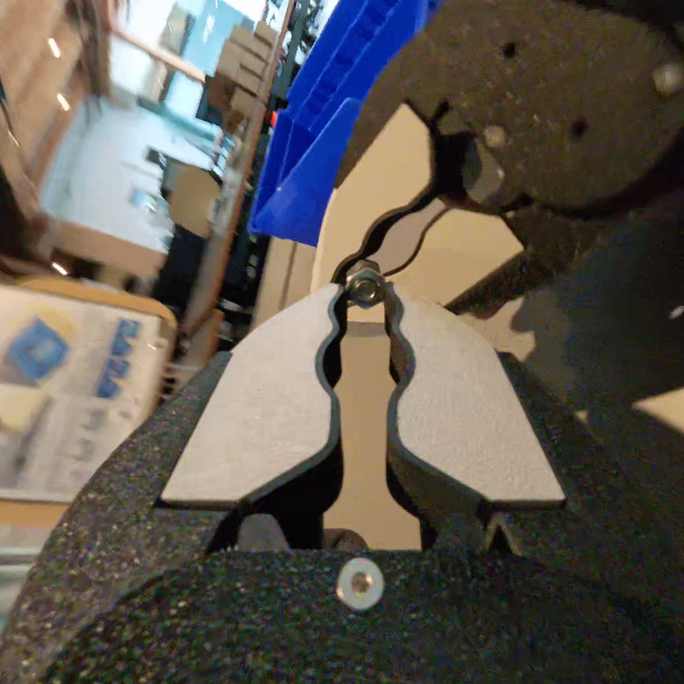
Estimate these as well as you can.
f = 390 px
| the table located at (x=366, y=419) depth (from camera) | 34.9cm |
| the blue bin located at (x=353, y=86) z distance from camera | 50.1cm |
| farthest of the spot at pixel (x=614, y=392) and the nut located at (x=366, y=292) | the spot at pixel (x=614, y=392) |
